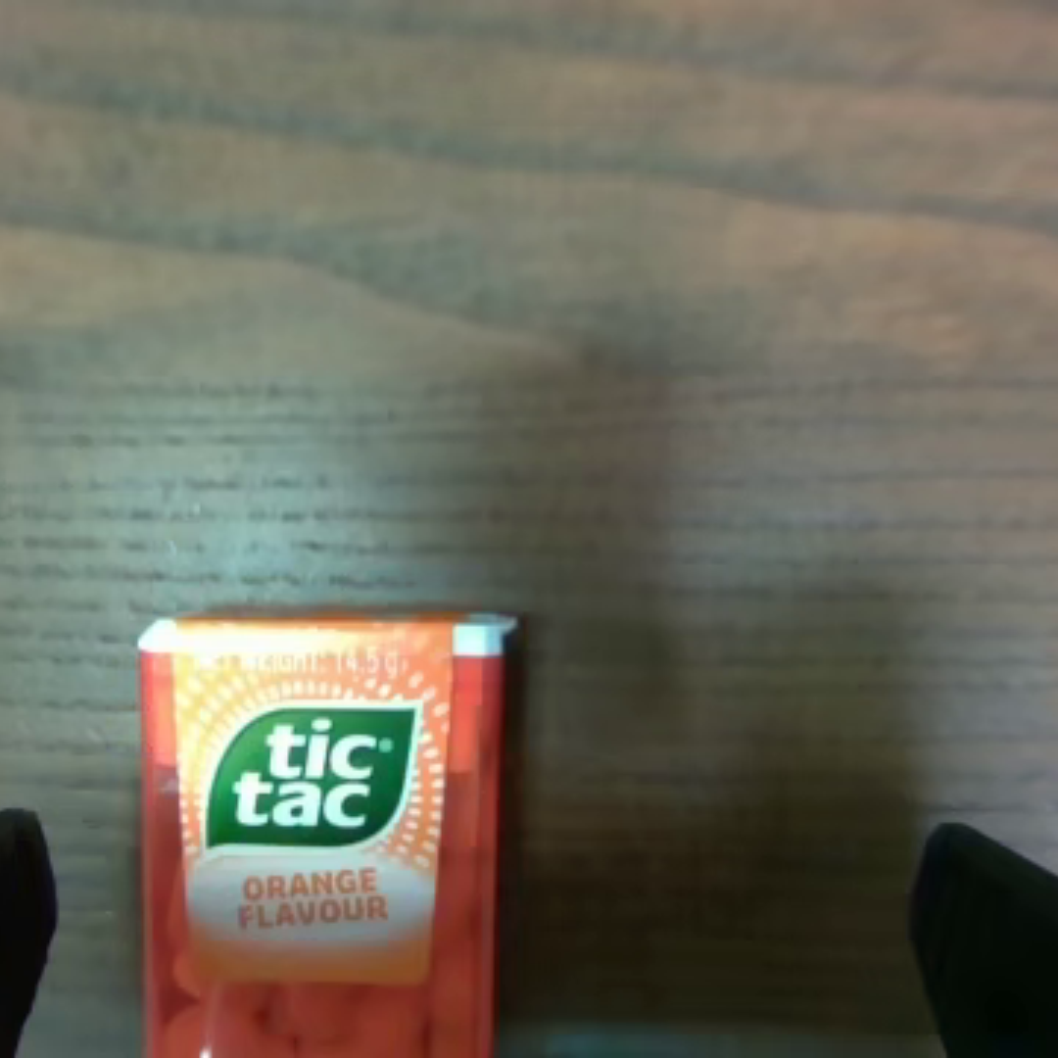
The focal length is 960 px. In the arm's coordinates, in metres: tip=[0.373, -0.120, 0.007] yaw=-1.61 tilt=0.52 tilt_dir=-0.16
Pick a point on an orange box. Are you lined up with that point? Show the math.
Orange box: at (321, 718)
Spot straight below the gripper: (463, 883)
Offset right in the image ≈ -0.015 m
Offset up in the image ≈ 0.016 m
Image right, in the arm's axes = (cos(yaw), sin(yaw)) = (cos(-1.61), sin(-1.61)) = (-0.039, -0.999)
Image up, in the arm's axes = (-sin(yaw), cos(yaw)) = (0.999, -0.039)
Move = offset right × image right + offset up × image up = -0.015 × (-0.039, -0.999) + 0.016 × (0.999, -0.039) = (0.017, 0.014) m
New position = tip + move = (0.373, -0.120) + (0.017, 0.014) = (0.390, -0.106) m
Length of the move = √(0.017² + 0.014²) = 0.022 m
Lined up (within 0.02 m)? 0.022 ≥ 0.02, so no
